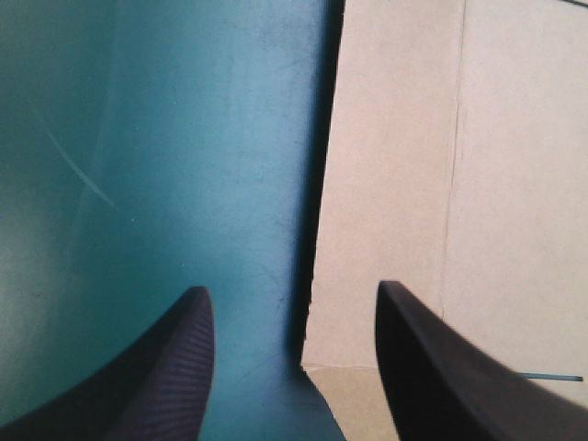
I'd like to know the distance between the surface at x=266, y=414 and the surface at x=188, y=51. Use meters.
Best guess: 0.226 m.

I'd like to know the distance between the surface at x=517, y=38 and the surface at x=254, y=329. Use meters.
Best guess: 0.286 m.

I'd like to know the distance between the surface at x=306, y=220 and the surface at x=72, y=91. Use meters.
Best guess: 0.159 m.

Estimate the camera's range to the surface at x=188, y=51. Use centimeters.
It's 28.5 cm away.

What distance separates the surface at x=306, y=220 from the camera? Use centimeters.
About 29.0 cm.

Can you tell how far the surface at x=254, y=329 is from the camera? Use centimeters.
Looks like 27.5 cm.

